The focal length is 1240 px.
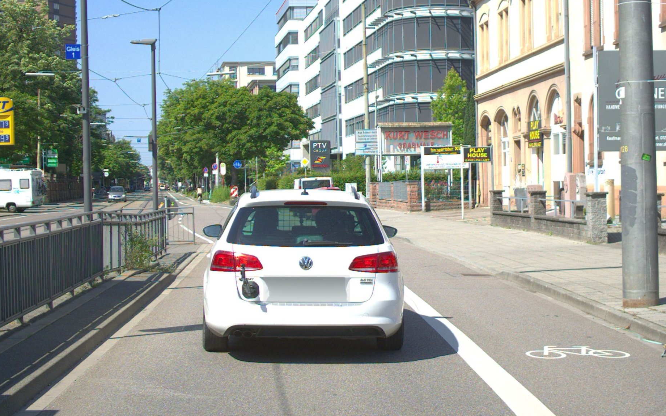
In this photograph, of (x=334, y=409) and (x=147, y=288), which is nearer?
(x=334, y=409)

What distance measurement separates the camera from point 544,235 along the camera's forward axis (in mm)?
30098

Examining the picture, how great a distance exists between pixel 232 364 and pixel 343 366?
36.1 inches

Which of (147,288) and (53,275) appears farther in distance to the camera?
(147,288)

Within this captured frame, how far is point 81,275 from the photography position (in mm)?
14440

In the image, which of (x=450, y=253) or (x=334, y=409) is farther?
(x=450, y=253)

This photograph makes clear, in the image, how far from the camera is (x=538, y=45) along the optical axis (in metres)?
45.5

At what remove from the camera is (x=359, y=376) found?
9.51 meters

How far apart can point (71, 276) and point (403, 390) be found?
5.92 metres

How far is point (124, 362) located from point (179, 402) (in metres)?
1.95

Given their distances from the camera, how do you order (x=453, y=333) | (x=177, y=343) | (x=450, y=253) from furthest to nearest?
(x=450, y=253) > (x=453, y=333) > (x=177, y=343)

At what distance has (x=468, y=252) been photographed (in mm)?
25265

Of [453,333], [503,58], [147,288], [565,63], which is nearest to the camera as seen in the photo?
[453,333]

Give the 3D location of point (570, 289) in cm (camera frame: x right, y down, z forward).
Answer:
(309, 106, 1616)

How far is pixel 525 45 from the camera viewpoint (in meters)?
47.2

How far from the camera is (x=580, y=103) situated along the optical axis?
39466 mm

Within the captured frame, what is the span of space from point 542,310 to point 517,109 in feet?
115

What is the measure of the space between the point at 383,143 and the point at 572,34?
3471 cm

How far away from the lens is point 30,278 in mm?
11735

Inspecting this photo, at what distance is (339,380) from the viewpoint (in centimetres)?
933

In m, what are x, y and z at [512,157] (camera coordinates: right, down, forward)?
(7.53, -2.10, 51.95)

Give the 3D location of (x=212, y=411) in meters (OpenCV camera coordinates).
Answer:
(-0.78, 1.31, 8.04)

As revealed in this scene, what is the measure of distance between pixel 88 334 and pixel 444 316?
426cm
